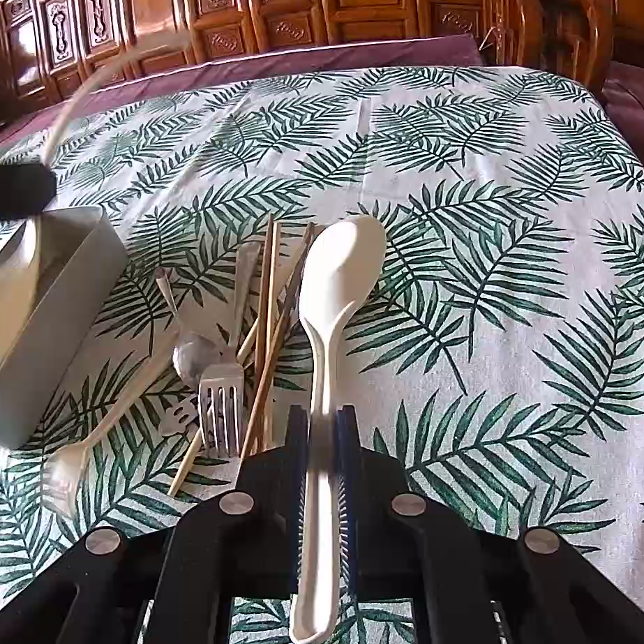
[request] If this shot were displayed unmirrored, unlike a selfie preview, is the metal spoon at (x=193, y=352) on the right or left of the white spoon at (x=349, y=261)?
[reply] left
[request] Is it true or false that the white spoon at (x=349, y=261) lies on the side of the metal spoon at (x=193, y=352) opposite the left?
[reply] true
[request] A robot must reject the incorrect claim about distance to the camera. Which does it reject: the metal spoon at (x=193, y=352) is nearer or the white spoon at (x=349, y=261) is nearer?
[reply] the metal spoon is nearer
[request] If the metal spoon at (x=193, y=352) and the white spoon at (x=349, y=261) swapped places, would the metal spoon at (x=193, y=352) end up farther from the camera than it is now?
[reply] no
